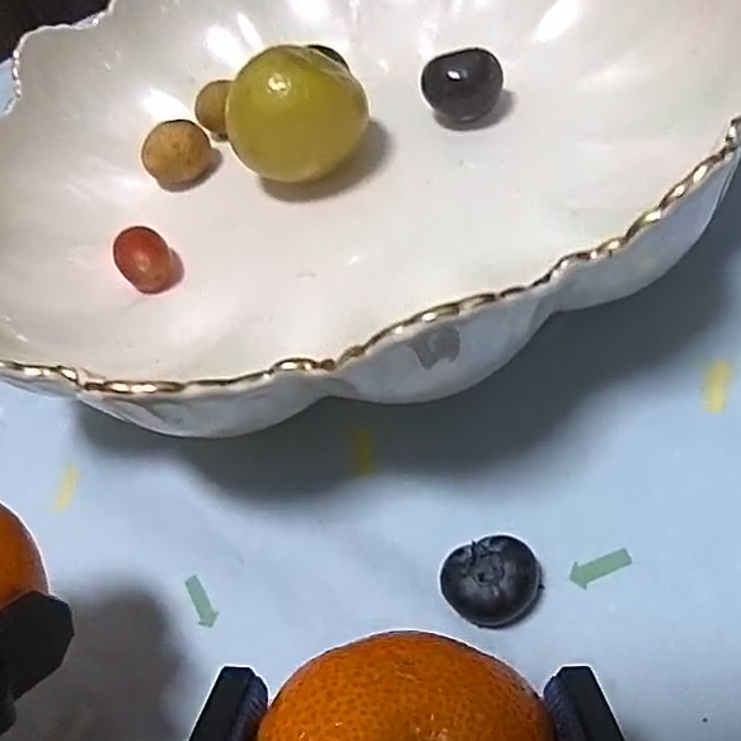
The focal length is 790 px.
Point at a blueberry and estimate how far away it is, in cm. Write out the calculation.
Position in the image: (492, 580)
Edge pixels: (449, 604), (538, 560)
Apparent size = √((538 − 449)² + (604 − 560)²) = 99 px
Physical size ≈ 2.2 cm
Depth = focal length × physical size ÷ apparent size = 790 × 2.2 ÷ 99 = 17.6 cm
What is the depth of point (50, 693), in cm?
19.5
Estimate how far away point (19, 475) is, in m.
0.234
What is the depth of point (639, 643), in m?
0.166
